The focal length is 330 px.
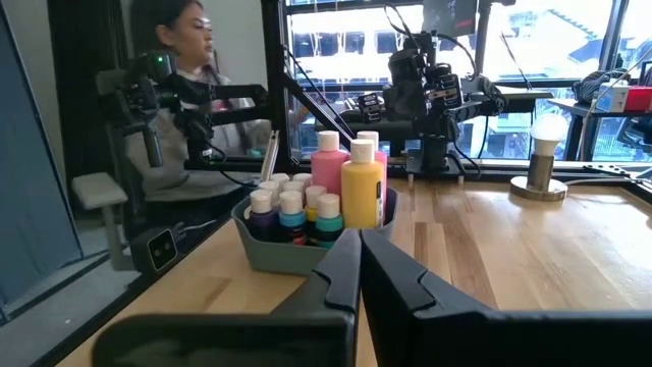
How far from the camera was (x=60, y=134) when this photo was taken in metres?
1.751

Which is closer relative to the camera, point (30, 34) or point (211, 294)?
point (211, 294)

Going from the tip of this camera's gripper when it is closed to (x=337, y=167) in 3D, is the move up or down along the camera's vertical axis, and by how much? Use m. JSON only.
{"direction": "up", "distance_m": 0.039}

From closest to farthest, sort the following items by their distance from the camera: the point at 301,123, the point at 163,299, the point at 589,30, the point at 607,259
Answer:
the point at 163,299
the point at 607,259
the point at 301,123
the point at 589,30

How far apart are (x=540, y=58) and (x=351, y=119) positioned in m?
2.375

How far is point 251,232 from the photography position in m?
0.414

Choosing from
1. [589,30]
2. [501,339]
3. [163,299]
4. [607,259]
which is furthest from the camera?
[589,30]

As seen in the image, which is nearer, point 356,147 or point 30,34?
point 356,147

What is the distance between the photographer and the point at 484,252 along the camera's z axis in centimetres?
42.7

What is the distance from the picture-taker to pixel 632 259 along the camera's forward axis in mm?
400

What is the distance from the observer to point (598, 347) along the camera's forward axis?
0.035 metres

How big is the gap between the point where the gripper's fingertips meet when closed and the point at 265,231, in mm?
317

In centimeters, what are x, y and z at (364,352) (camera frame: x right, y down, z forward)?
(2.8, 14.6, 28.6)

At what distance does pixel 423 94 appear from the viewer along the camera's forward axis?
560 millimetres

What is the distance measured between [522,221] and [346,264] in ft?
1.683

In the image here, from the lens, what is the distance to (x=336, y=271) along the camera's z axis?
0.073 meters

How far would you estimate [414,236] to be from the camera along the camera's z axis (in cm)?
47.1

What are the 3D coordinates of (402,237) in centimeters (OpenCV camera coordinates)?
(10.0, 7.5, 46.9)

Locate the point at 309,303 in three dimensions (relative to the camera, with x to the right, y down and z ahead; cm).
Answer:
(-0.4, 2.2, 6.0)

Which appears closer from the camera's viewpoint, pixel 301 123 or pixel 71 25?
pixel 301 123

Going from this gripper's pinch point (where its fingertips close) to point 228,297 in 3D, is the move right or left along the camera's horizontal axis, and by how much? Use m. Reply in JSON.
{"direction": "left", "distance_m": 0.124}

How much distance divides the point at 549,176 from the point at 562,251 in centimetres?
23.4

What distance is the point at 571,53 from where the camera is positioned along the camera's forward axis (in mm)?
2349

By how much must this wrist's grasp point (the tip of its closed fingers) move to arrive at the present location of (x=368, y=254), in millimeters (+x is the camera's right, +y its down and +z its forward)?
(-1, 0, -23)

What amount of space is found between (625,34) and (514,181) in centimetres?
236.4

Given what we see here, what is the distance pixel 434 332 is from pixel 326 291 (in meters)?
0.023

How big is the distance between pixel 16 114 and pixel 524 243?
2.069 meters
